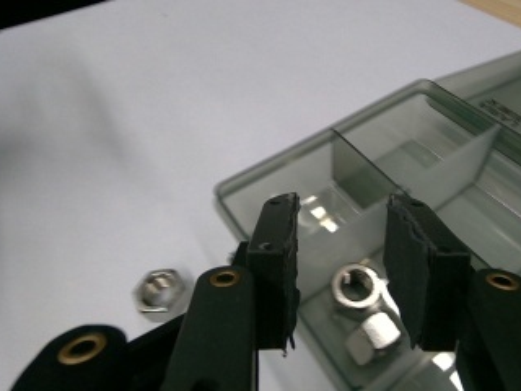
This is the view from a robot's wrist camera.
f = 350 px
Is the shiny steel hex nut at (373, 338) less than 1 inch wide? True or false?
True.
Is the small steel hex nut at (160, 289) too wide to be grasped by fingers that can open only to 0.4 inches? True or false?
True.
If the shiny steel hex nut at (373, 338) stays put, which way does the small steel hex nut at (160, 289) go to reach it, right or left?
Right.
